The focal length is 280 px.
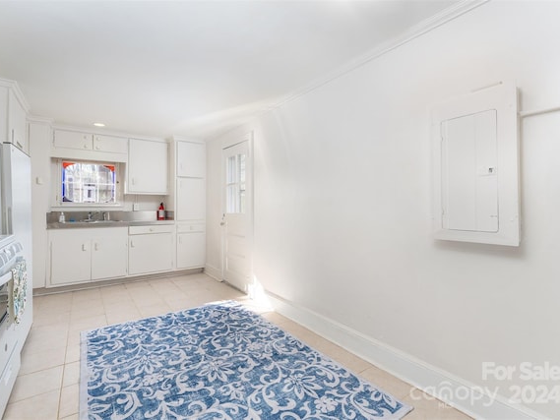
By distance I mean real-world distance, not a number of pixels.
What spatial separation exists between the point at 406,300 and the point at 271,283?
1747mm

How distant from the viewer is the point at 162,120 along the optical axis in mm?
3873

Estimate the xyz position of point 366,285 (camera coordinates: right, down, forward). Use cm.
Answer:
(69, 60, 229)

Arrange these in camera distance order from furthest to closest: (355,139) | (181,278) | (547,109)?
(181,278)
(355,139)
(547,109)

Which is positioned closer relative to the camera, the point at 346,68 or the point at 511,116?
the point at 511,116

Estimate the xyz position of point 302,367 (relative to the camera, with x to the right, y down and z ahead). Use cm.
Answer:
(17, 118, 213)

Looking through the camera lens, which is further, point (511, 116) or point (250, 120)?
point (250, 120)

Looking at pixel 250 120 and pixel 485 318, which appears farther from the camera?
pixel 250 120

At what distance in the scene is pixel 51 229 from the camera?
375 centimetres

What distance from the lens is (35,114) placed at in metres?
3.53

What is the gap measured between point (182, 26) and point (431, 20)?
1596 millimetres

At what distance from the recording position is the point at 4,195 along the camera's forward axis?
192 centimetres

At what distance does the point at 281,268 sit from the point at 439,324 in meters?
1.72

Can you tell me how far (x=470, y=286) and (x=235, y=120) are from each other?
3.23 m

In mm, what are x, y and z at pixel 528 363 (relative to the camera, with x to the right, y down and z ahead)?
(1258, 777, 1488)

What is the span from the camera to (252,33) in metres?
1.95

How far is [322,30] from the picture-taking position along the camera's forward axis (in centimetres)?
193

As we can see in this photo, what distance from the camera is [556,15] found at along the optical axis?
1.40 m

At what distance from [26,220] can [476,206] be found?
11.1 feet

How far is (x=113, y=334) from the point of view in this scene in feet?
8.59

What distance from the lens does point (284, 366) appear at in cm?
214

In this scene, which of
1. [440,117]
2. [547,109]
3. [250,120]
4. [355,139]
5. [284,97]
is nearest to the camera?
[547,109]

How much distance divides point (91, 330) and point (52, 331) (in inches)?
13.9
